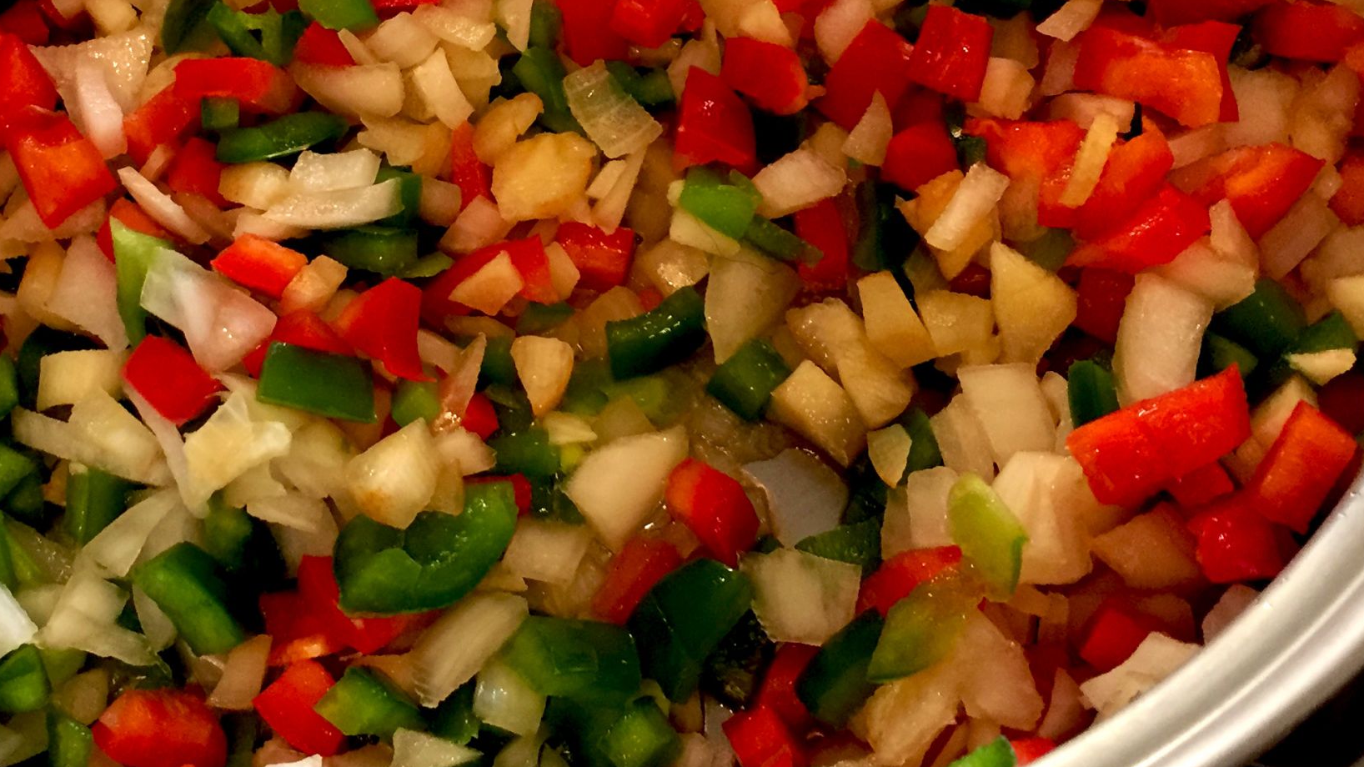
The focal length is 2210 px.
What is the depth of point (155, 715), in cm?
31.5
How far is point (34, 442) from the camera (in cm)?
33.5
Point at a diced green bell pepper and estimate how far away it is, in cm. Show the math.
Pixel: (423, 554)
Endpoints: (339, 589), (514, 518)
Span in the image = √((514 − 339)² + (589 − 518)²) = 189 px
Physical span ≈ 2.7 cm
Depth = focal length × physical span ÷ span in the image = 2210 × 2.7 ÷ 189 = 31.6 cm
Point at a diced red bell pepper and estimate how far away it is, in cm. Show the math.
Pixel: (1160, 437)
Endpoints: (1086, 473), (1246, 398)
Span in the image = √((1246 − 1086)² + (473 − 398)²) = 177 px
Physical span ≈ 2.4 cm
Depth = focal length × physical span ÷ span in the image = 2210 × 2.4 ÷ 177 = 30.0 cm
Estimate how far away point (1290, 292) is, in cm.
32.5
